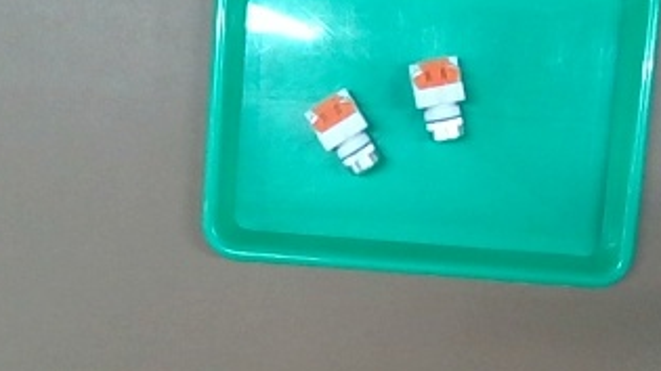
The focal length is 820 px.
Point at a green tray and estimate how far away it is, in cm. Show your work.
Location: (529, 198)
Edge pixels: (213, 90), (646, 129)
Span in pixels = sqrt((646 - 213)^2 + (129 - 90)^2) = 435 px
Physical span: about 33.7 cm
Depth = focal length * physical span / span in pixels = 820 * 33.7 / 435 = 63.5 cm
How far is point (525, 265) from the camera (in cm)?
64.9
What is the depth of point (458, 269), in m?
0.642
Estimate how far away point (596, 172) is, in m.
0.657
